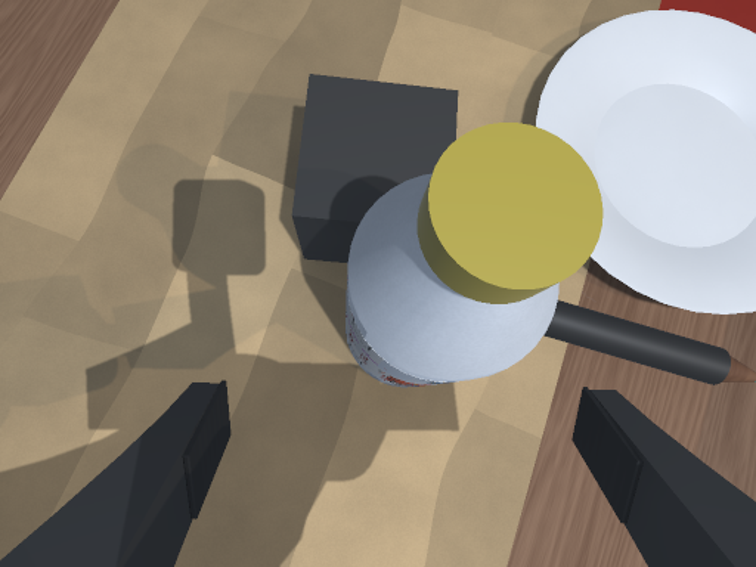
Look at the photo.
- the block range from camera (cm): 18.8
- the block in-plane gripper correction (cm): left 1.0 / up 4.6
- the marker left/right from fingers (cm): right 11.6
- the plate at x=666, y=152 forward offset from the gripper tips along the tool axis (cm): 16.9
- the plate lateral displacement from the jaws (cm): right 14.8
